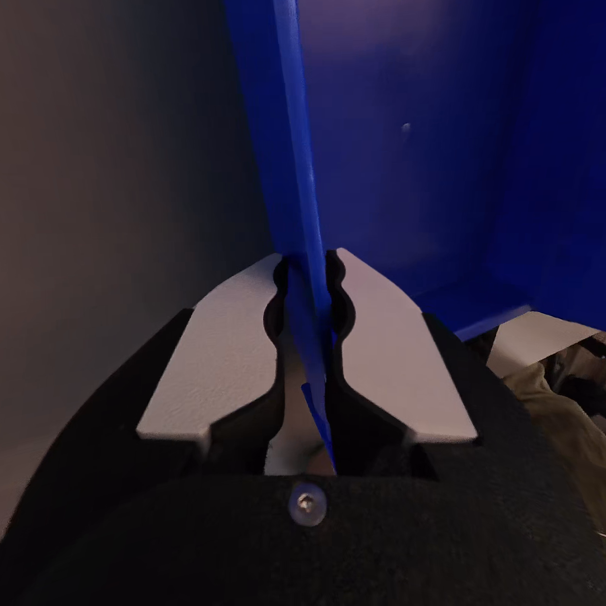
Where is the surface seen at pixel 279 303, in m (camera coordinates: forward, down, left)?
(0.105, -0.001, 0.007)

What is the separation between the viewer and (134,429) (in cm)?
6.6

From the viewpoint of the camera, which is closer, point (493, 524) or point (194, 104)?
point (493, 524)

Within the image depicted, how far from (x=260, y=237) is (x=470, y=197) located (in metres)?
0.158

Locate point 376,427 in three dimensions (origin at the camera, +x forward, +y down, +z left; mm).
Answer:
(68, 25, -15)

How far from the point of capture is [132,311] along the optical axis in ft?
0.611

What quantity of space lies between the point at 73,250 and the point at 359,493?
16.9 centimetres

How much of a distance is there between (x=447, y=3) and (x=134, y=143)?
0.569ft

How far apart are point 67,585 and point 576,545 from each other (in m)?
0.071

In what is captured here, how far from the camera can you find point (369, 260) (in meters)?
0.219

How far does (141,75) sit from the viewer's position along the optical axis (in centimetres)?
13.0

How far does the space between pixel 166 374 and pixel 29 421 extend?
0.185 meters

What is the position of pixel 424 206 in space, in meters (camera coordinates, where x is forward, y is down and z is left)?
(0.215, -0.067, -0.083)

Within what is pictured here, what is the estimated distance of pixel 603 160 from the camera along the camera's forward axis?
0.588 ft

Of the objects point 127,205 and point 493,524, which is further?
point 127,205

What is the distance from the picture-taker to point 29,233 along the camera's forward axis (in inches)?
5.82

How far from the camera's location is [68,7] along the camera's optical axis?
112 millimetres

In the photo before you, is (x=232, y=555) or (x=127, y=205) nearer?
(x=232, y=555)

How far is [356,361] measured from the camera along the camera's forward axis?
0.080m

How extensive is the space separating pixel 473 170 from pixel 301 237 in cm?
18.0

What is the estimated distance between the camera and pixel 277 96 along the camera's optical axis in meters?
0.084
